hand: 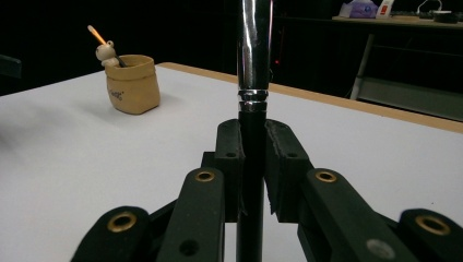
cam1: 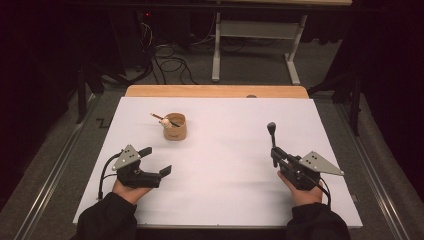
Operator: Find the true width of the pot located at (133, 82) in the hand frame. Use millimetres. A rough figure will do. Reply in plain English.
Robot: Something like 78 mm.
